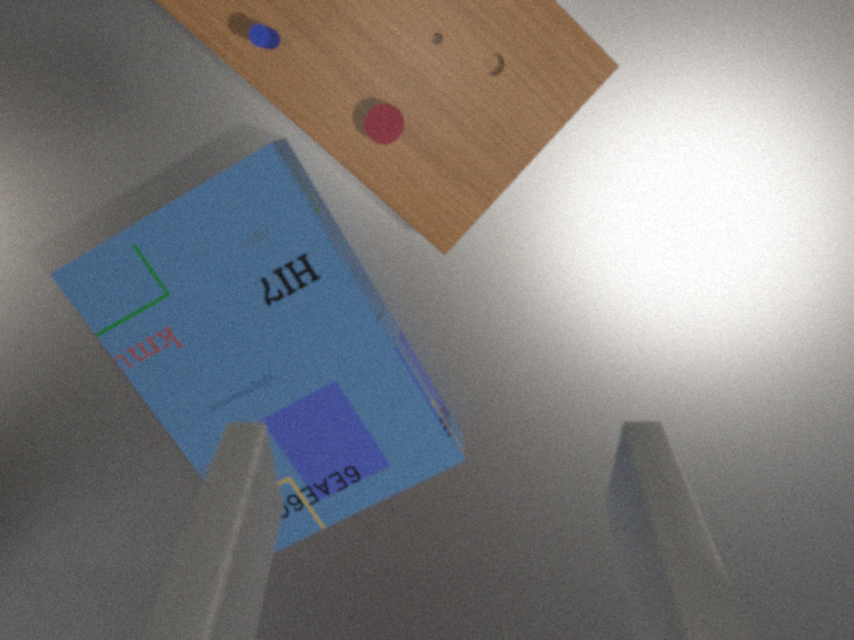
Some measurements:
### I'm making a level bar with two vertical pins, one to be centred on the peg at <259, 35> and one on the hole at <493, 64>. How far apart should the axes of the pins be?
Roughly 9.0 cm

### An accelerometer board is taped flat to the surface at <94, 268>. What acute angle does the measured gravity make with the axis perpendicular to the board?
Roughly 0 degrees

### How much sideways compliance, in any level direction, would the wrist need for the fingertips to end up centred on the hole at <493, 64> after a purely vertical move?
Roughly 7.2 cm

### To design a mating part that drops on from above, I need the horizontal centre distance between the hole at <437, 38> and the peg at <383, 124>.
Roughly 3.9 cm

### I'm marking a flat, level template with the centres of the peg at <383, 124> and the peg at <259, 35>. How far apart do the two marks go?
Roughly 5.6 cm

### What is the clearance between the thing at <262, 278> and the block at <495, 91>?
Roughly 1.3 cm

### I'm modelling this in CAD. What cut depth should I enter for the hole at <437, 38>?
Roughly 0.5 cm

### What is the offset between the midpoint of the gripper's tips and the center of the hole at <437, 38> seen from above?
Roughly 7.8 cm

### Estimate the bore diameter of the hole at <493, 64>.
Roughly 0.9 cm

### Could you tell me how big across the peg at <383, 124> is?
Roughly 1.6 cm

